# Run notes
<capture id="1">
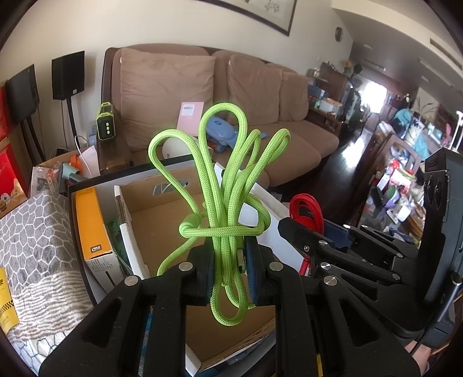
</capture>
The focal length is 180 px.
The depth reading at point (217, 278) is 3.7 inches.
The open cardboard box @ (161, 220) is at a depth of 10.4 inches.
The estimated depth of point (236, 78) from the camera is 39.7 inches.
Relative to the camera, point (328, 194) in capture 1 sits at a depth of 59.2 inches.
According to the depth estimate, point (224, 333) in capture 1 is 5.9 inches from the camera.
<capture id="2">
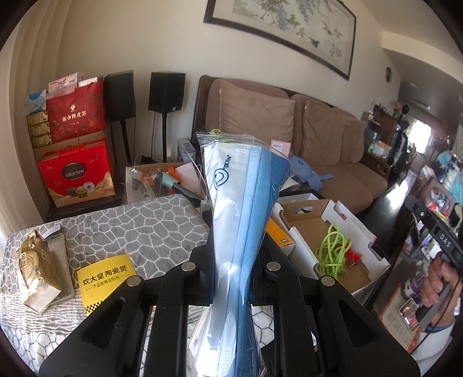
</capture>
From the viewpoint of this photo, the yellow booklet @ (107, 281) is 8.6 inches away.
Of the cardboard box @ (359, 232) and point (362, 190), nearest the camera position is the cardboard box @ (359, 232).
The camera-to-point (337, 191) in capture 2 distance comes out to 39.9 inches.
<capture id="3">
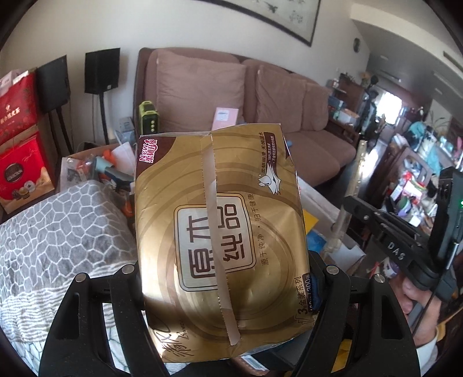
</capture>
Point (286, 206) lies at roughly 3.4 inches from the camera.
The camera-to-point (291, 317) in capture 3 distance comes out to 2.5 inches.
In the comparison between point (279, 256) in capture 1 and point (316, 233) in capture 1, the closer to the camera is point (316, 233) in capture 1.
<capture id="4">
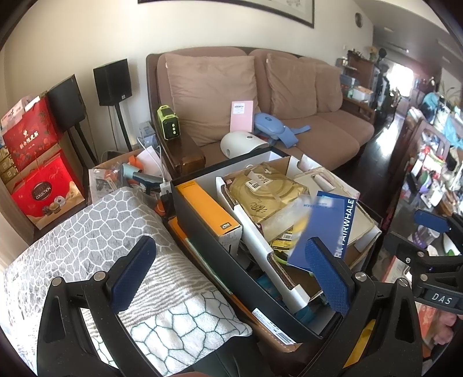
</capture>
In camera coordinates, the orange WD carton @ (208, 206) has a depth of 11.0 inches.
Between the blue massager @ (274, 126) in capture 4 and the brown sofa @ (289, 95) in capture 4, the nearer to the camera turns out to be the blue massager.
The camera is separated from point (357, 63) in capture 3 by 82.3 inches.
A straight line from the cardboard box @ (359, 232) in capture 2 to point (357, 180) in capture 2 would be 47.1 inches long.
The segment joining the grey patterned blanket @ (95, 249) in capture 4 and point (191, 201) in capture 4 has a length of 8.9 inches.
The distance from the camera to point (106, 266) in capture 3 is 7.8 inches.
